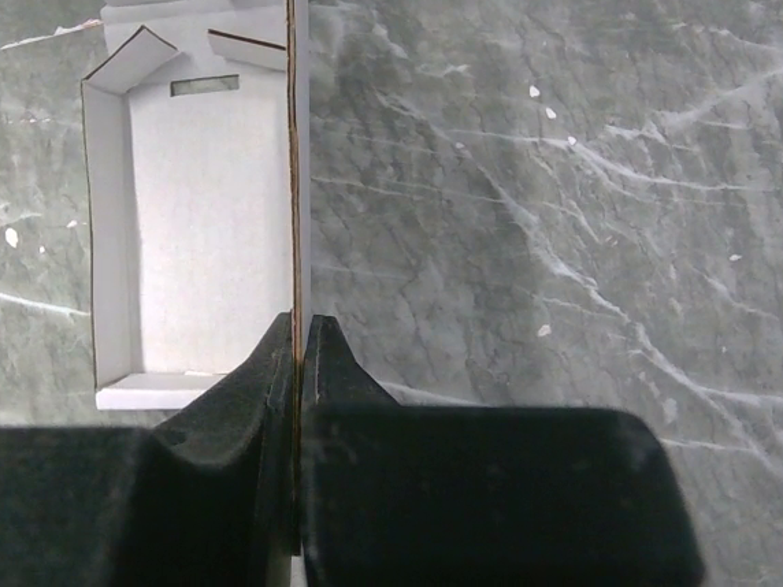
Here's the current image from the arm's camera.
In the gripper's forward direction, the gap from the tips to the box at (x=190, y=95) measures 12.9 centimeters.
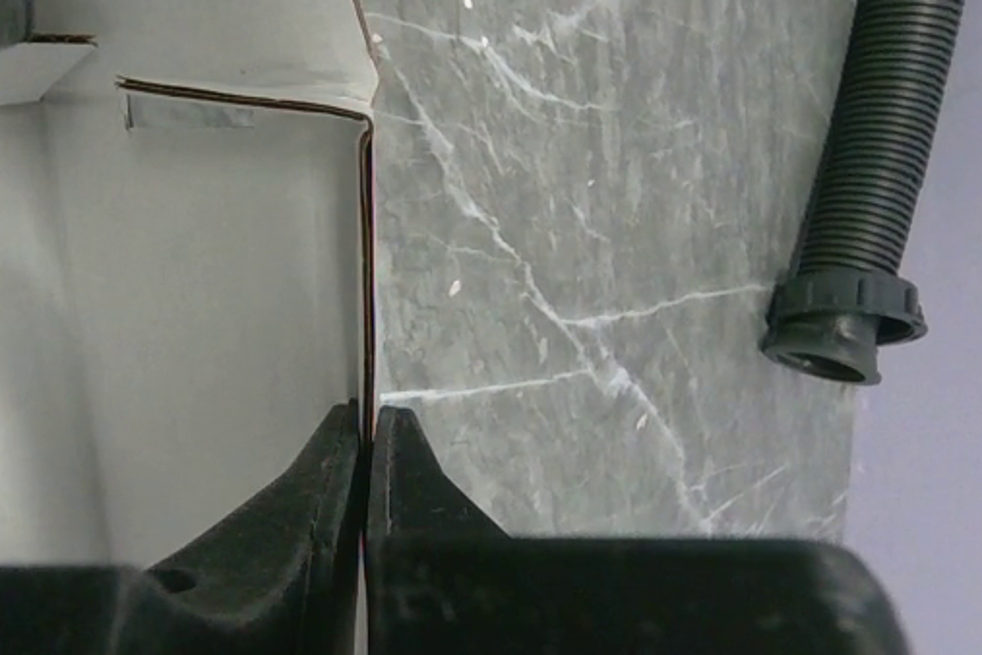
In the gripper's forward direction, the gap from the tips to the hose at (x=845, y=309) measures 17.5 centimeters.
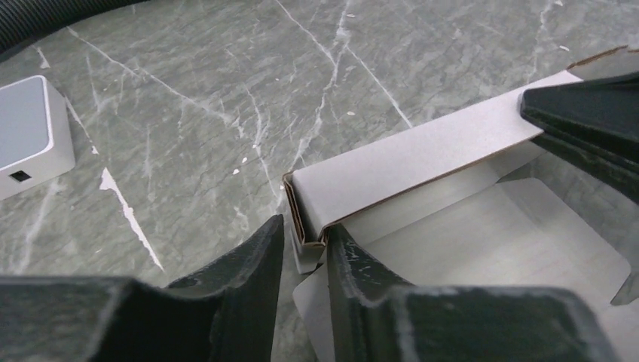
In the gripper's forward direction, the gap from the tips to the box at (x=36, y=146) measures 7.5 centimeters.
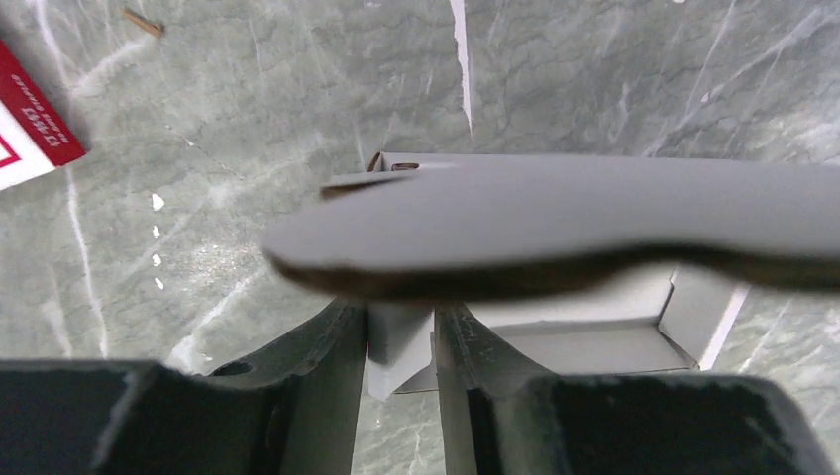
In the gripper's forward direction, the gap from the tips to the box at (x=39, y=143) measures 0.6 centimeters.
